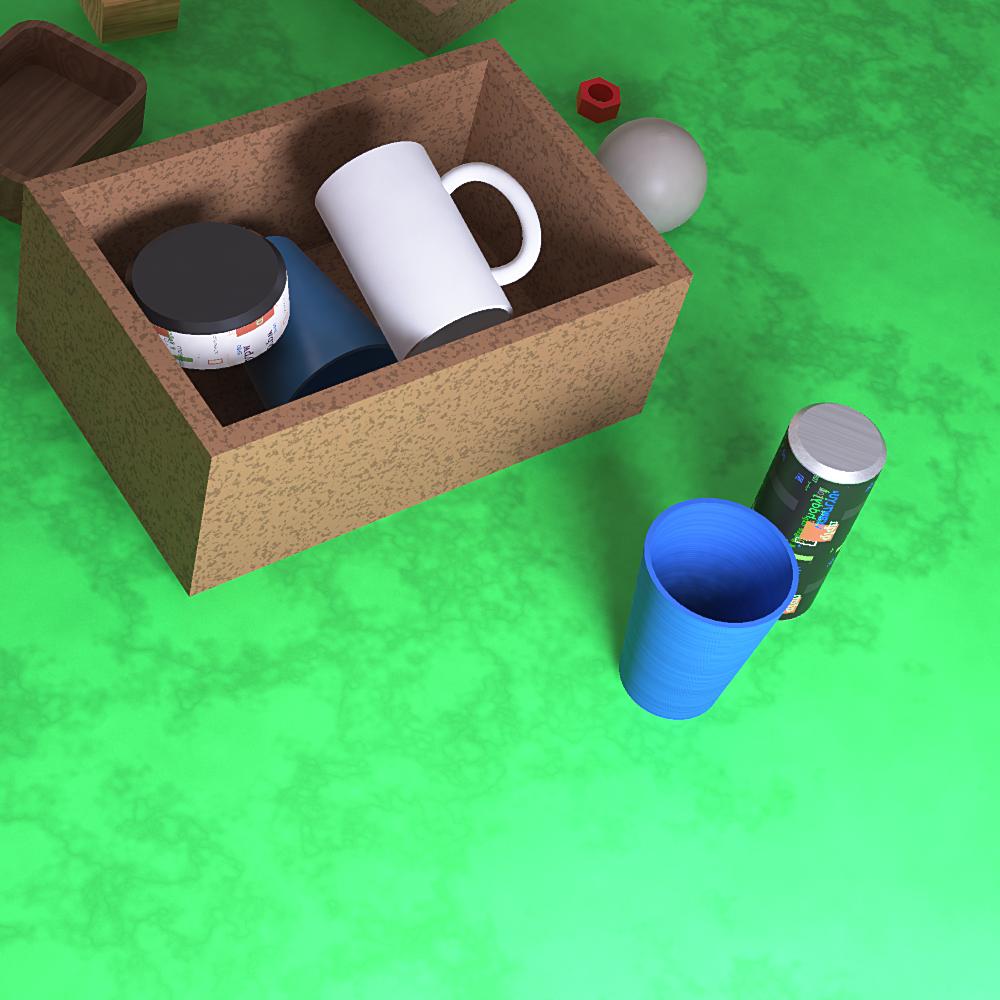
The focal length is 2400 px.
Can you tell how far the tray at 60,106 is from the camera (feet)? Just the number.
4.8

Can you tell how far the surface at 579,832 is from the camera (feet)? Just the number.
4.0

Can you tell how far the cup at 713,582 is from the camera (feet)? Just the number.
4.2

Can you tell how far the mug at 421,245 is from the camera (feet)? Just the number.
4.1

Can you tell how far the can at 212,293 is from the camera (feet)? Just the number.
4.1

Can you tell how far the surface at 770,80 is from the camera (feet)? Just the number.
5.2

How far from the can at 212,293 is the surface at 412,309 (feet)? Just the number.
0.3

